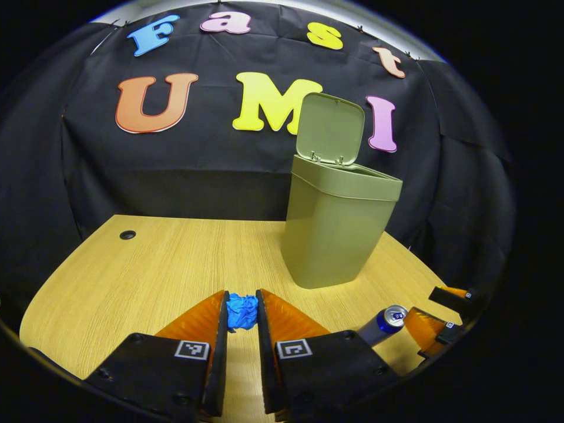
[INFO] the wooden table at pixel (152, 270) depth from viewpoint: 24 cm
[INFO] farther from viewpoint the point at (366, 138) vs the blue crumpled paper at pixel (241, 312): the point at (366, 138)
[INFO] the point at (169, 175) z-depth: 46 cm
